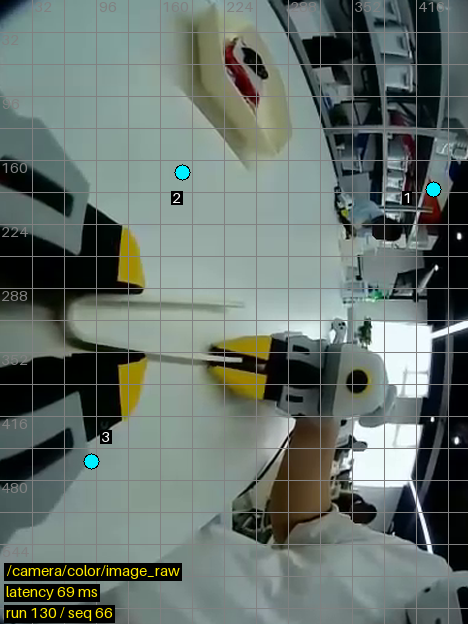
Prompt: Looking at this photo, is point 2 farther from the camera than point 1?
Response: nope

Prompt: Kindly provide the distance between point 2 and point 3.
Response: 18.1 cm

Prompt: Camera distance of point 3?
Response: 9.5 cm

